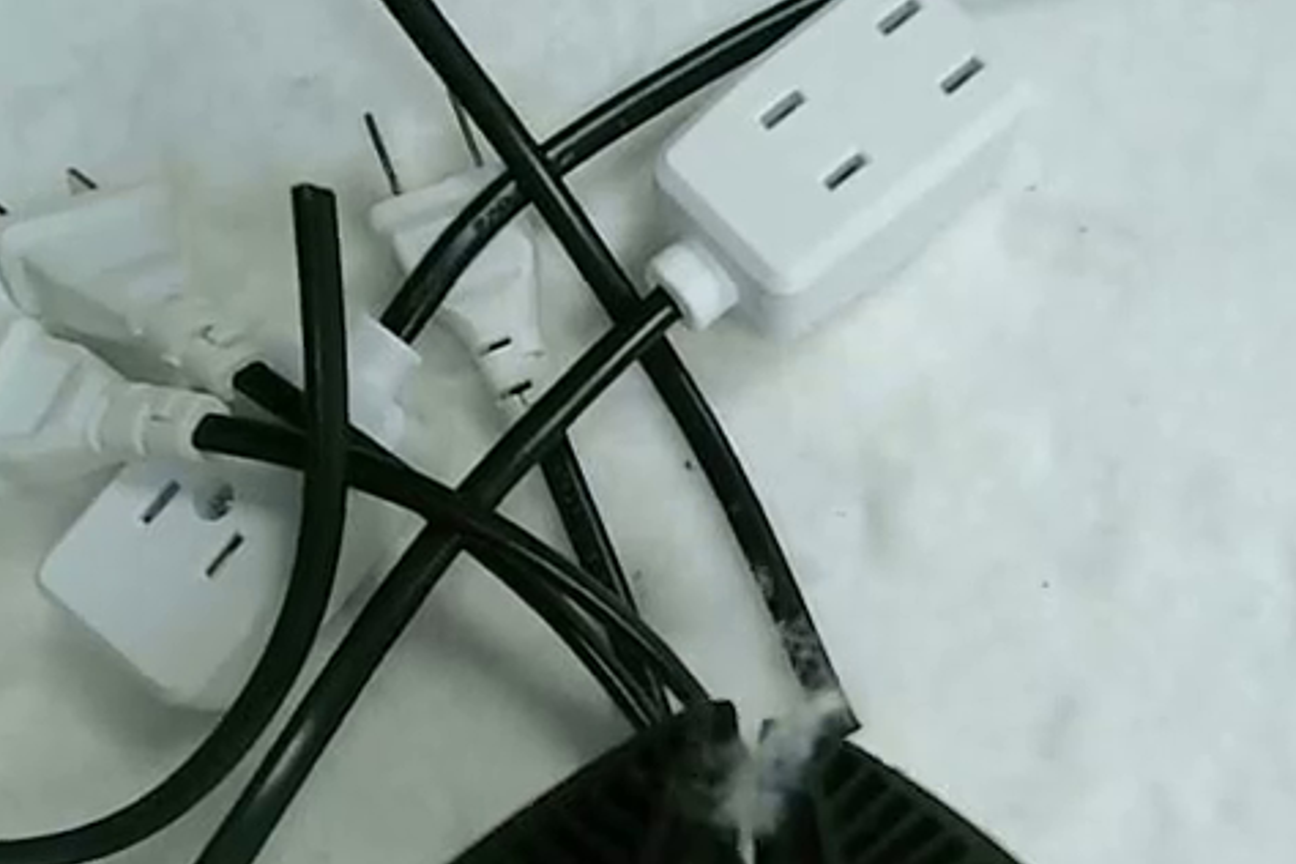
* **the white socket width estimate (cm):** 4.6
